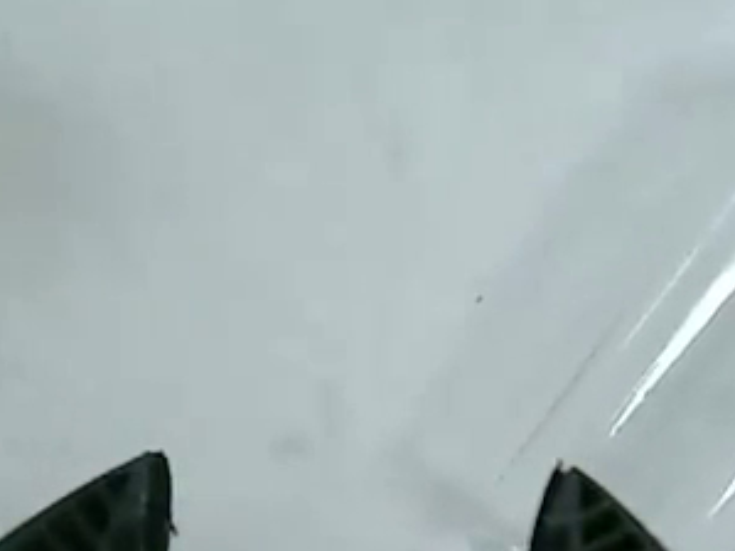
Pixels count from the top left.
### Tell me how far into the scene the surface at (468, 357) sits, measured from the camera.
a. 5 inches
b. 16 inches
c. 9 inches
d. 3 inches
c

### Estimate how far from the lens the surface at (436, 409) is.
a. 9 inches
b. 16 inches
c. 57 inches
d. 30 inches
a

### Would the surface at (652, 168) be more than 18 inches from the camera in this shot?
a. No
b. Yes
a

